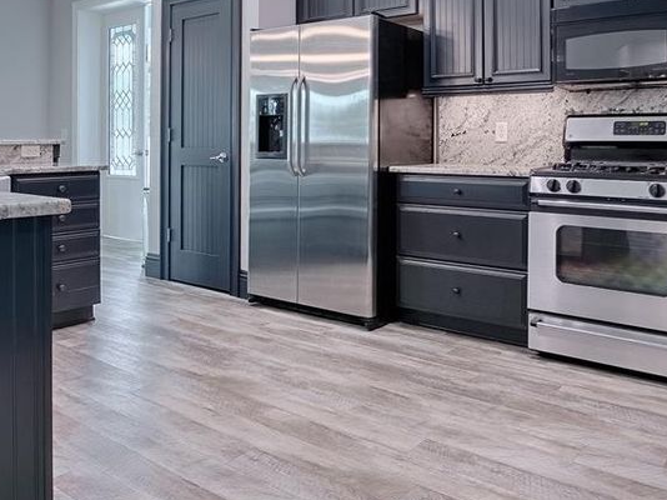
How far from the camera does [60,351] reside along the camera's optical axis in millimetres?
3243

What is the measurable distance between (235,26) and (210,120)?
2.22 ft

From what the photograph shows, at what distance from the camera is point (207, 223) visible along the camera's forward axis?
461cm

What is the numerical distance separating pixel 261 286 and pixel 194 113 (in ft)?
4.58

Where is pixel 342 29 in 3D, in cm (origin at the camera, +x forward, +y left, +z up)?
(366, -5, 127)

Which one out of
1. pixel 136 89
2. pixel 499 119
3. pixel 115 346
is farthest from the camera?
pixel 136 89

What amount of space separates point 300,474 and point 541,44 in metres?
2.61

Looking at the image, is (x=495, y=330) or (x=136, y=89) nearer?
(x=495, y=330)

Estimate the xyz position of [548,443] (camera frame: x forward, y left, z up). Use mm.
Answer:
(2399, -727, -648)

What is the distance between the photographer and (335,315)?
4029 mm

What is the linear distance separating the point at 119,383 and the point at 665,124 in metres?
2.86

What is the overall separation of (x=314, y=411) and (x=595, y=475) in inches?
38.1

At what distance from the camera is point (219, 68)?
444 cm

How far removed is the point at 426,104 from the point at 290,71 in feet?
2.94

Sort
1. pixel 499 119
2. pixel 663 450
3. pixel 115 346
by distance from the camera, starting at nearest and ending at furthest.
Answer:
pixel 663 450
pixel 115 346
pixel 499 119

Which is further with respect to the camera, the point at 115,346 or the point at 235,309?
the point at 235,309

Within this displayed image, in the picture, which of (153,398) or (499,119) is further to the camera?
(499,119)

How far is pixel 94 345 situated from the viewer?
11.0 ft

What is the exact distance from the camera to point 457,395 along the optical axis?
2.82 meters

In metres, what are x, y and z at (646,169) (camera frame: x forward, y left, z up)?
(3.10, -1.42, 0.38)

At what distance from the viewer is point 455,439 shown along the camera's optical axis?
2.40m

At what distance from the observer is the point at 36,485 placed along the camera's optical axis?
1.53m

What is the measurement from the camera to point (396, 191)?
3838mm
